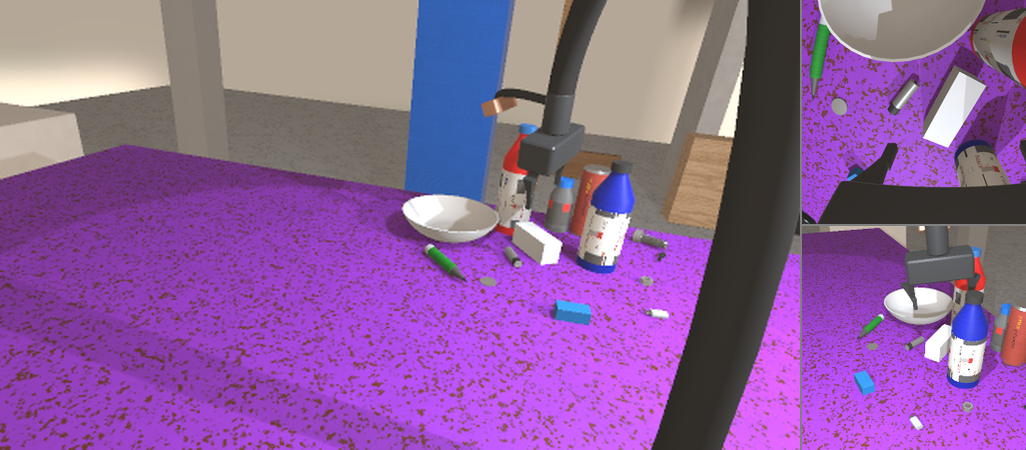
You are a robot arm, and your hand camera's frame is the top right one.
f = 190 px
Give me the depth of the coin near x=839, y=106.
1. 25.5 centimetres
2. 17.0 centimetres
1
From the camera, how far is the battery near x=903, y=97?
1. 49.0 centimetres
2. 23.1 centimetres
2
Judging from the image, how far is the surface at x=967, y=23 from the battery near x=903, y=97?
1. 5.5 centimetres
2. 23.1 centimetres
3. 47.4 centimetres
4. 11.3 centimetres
4
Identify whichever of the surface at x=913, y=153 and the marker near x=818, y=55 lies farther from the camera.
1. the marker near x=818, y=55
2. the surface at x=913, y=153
2
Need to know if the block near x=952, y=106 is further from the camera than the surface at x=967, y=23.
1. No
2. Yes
2
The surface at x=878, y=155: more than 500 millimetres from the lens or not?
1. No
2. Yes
1
